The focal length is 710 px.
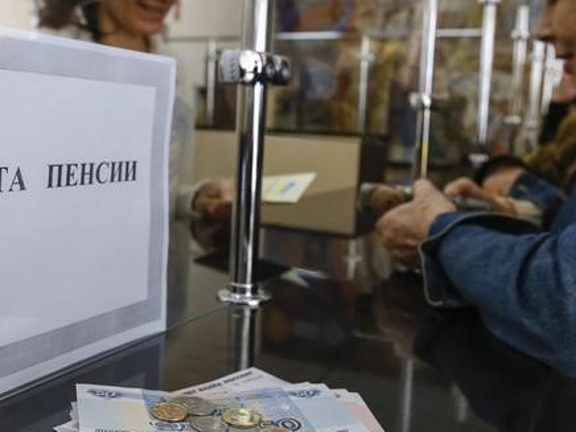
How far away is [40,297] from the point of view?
0.46 m

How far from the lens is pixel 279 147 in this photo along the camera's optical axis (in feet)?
10.7

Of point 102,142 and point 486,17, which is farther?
point 486,17

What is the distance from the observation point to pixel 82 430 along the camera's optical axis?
385mm

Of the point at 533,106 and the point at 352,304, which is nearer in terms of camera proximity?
the point at 352,304

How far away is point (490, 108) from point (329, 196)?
470 cm

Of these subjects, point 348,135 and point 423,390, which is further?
point 348,135

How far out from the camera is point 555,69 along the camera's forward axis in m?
5.66

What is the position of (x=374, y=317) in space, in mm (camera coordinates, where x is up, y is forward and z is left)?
(-105, 741, -89)

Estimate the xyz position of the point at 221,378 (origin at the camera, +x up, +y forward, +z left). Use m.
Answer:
(-0.12, 0.51, 0.05)

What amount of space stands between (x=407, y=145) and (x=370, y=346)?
17.2 feet

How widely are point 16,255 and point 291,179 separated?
70 cm

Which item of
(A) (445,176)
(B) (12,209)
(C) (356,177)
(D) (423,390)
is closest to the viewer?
(B) (12,209)

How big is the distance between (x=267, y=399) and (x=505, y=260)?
345mm

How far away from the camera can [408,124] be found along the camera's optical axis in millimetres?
5845

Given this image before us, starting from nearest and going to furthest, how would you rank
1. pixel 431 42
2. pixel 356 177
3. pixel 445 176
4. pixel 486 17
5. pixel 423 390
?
pixel 423 390
pixel 431 42
pixel 486 17
pixel 356 177
pixel 445 176

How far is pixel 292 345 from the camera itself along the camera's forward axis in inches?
24.1

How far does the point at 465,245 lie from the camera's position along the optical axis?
0.78 meters

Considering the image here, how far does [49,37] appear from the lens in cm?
43

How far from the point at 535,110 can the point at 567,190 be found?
3646 millimetres

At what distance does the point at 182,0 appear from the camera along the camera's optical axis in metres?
1.27

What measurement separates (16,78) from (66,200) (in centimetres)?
9

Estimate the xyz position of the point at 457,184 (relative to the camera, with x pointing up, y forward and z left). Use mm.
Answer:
(65, 1467, -345)
